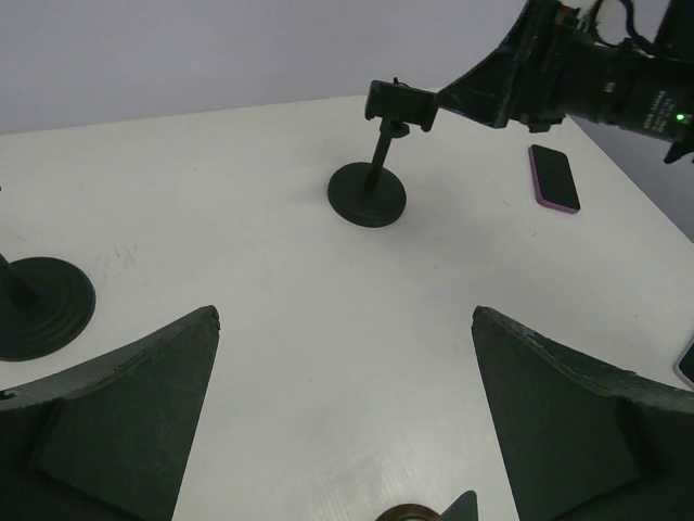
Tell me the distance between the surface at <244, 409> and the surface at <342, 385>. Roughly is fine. Approximately 10 cm
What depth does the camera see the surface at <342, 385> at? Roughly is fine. Approximately 45 cm
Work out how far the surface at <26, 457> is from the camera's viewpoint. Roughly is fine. Approximately 6 cm
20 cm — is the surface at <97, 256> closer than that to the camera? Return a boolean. False
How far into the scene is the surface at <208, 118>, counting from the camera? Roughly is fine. Approximately 63 cm
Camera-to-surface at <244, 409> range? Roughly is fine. Approximately 42 cm
